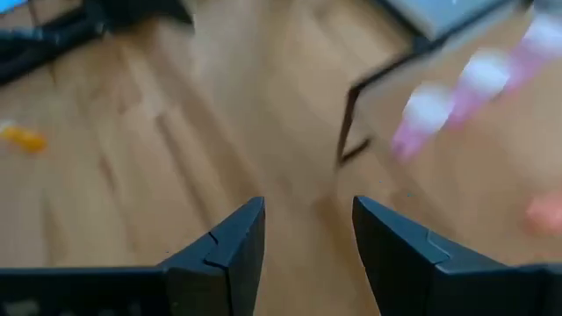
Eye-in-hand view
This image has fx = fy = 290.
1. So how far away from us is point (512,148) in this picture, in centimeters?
22.9
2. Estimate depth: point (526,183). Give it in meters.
0.219
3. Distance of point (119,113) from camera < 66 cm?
Yep
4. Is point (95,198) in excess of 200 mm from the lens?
Yep
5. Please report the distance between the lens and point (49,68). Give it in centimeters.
50.1
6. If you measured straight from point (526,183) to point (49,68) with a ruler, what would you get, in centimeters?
69.4
